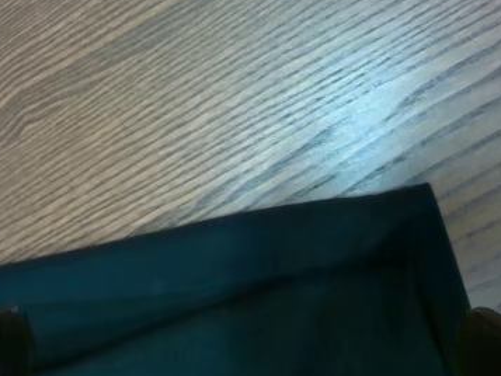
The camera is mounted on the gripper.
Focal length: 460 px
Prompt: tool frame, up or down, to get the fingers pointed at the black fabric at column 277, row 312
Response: down

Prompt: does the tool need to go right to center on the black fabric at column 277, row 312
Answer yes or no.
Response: yes

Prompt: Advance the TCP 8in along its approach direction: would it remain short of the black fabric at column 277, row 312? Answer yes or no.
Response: no

